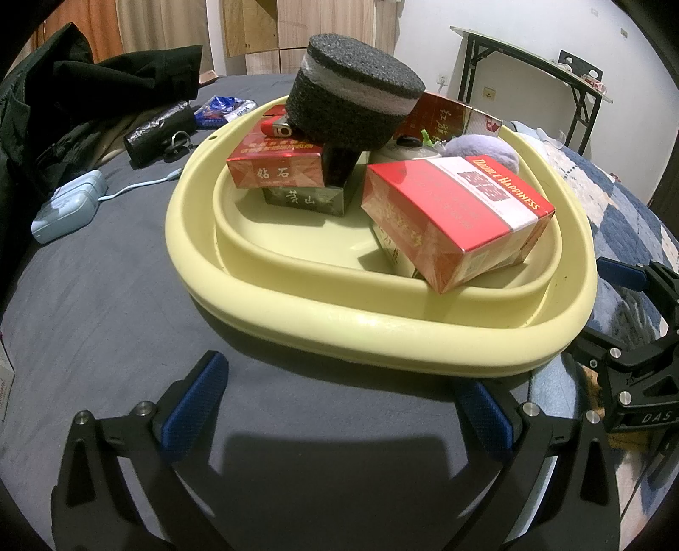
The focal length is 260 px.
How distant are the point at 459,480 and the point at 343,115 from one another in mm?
156

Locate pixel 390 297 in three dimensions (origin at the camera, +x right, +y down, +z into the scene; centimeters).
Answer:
(1.8, 0.6, 8.6)

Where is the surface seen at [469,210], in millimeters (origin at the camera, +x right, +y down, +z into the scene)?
(45, -23, 78)

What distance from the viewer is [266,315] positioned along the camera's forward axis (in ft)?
0.238

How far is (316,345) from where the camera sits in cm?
7.4

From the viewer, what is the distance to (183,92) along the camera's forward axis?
0.215 meters

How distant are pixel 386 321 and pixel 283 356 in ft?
0.167

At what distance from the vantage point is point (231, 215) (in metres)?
0.124

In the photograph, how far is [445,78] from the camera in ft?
4.214

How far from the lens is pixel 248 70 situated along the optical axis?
1.383 metres

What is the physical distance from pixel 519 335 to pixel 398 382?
0.051 m

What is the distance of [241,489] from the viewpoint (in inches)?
2.73

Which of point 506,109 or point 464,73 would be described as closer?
point 464,73

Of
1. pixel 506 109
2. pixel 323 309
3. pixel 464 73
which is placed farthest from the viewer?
pixel 506 109

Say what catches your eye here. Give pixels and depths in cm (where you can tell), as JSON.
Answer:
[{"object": "yellow basin", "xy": [382, 326], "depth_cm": 6.9}, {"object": "Double Happiness box", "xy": [458, 221], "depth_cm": 7.4}, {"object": "grey bed sheet", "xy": [106, 305]}, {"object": "black foam puck", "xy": [357, 102], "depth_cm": 8.6}]

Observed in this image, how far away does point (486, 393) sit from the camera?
7.5 cm

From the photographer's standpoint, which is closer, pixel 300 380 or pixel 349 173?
pixel 300 380

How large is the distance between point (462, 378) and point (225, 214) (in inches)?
5.00
